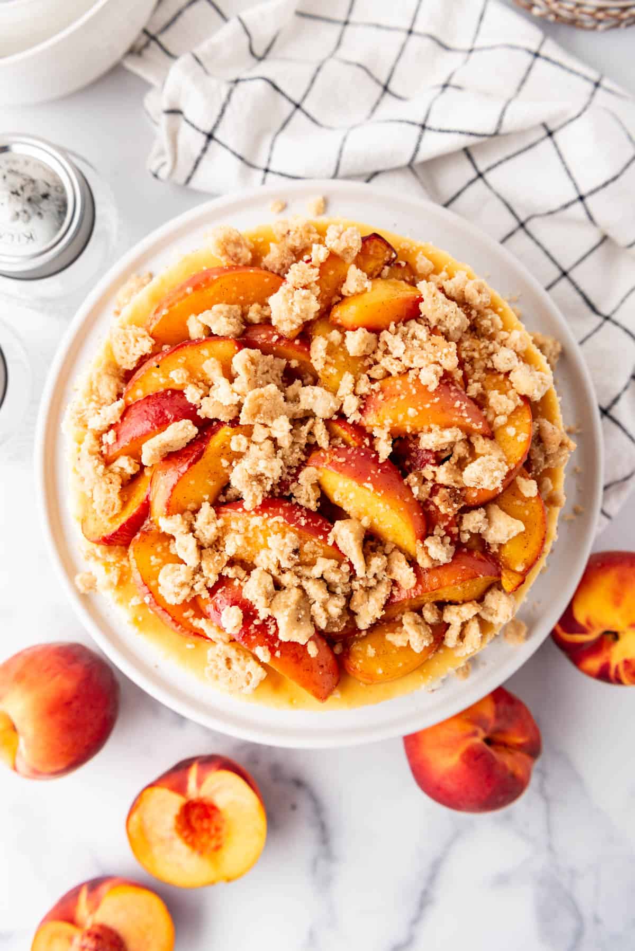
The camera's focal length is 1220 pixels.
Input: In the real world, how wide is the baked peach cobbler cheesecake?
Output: 21.8 cm
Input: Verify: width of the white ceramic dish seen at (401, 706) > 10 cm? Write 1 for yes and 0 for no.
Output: 1
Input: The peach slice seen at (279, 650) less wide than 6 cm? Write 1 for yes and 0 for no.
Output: 1
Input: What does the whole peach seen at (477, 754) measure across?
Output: 7.1 cm
